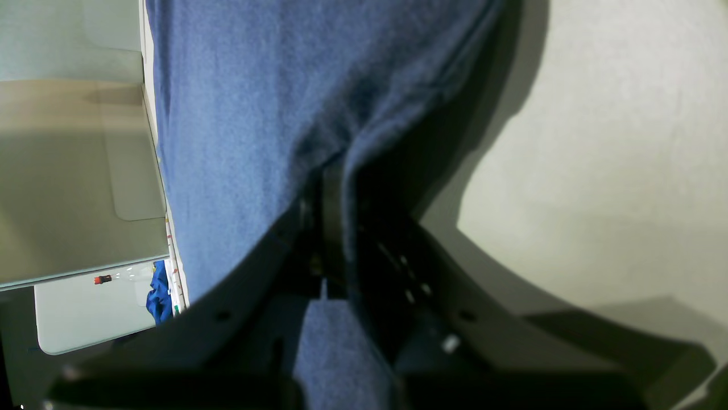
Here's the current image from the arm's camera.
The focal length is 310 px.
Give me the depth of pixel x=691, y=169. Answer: Pixel x=691, y=169 sits 5.4 centimeters from the camera.
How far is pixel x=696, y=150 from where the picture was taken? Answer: From the lens, pixel x=696, y=150 is about 5.3 centimeters away.
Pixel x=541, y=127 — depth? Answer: Pixel x=541, y=127 lies at roughly 7.2 centimeters from the camera.
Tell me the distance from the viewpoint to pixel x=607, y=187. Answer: The estimated depth of pixel x=607, y=187 from the camera is 6.4 centimeters.
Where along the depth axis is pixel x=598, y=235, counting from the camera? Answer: As far as I can tell, pixel x=598, y=235 is 6.6 centimeters from the camera.
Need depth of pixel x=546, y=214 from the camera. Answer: The z-distance from the camera to pixel x=546, y=214 is 7.4 centimeters.
